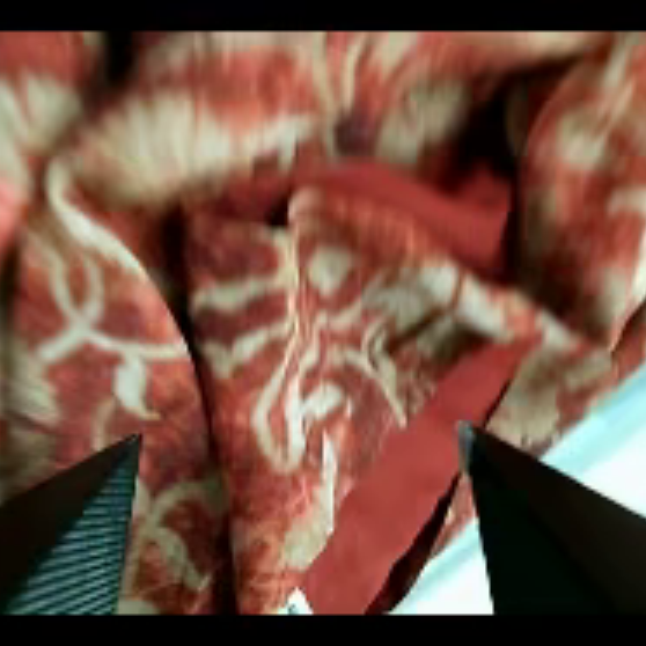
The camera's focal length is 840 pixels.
Give the 3D distance separating the spot at <140, 248> and the spot at <67, 272>. I need it in centimetres. Return JSON.
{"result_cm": 1.9}
What distance separates the spot at <130, 331> from the spot at <265, 272> (centimetres)? Return JSON.
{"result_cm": 3.7}
What distance is there between the spot at <144, 512> and the spot at <105, 324> (centimetres)? Return JSON.
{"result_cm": 5.7}
What's the camera depth reading for the spot at <144, 512> (centimetres)? Return JSON.
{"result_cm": 22.6}
What's the distance to the spot at <130, 331> from the camera position (centimetres)? Return JSON.
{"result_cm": 20.4}
is the spot at <46, 390> further away than 40 centimeters from cam
Return JSON.
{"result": false}
Work out how far the spot at <140, 248> is from the camera's viewpoint. I need it in centimetres. Return JSON.
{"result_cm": 20.5}
